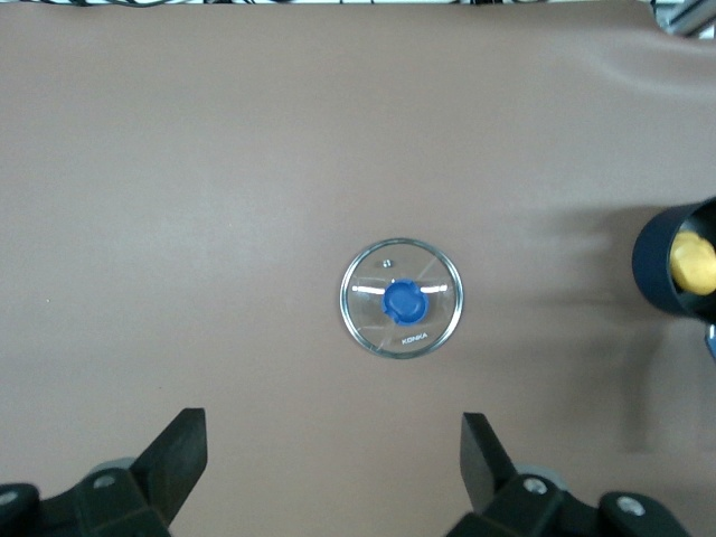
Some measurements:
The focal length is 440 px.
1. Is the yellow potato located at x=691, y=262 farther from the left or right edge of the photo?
Left
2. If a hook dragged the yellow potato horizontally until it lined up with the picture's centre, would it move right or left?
Left
